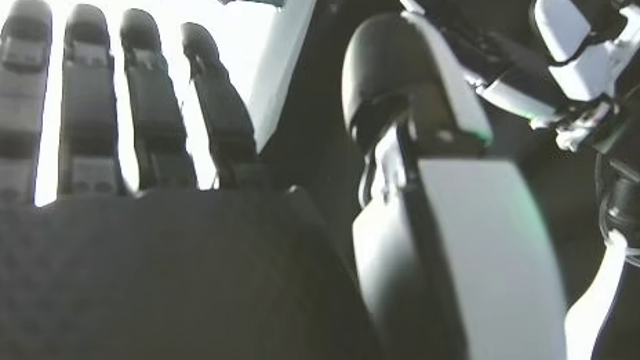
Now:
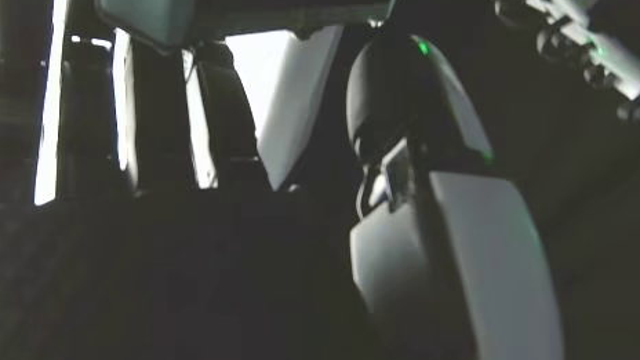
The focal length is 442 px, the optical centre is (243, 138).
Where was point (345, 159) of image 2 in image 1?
[308, 143]
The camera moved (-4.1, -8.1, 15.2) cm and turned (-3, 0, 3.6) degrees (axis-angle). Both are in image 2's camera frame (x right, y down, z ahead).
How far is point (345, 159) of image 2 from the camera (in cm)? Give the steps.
Same point in image 1: (308, 143)
Lens distortion: small
Corrected for the turn = (308, 143) rotated by (3, 0, -3.6) degrees = (308, 116)
Disparity in y = 116 − 159 = -43 px
Pixels from centre = 116 − 138 = -22 px
Depth = (focal length × move down − pixels from centre × move ahead) ÷ disparity = (442 × (-8.1) − (-22) × 15.2) ÷ (-43) = (-3580.2 − (-334.4)) ÷ (-43) = -3245.8 ÷ (-43) = 75.5 cm
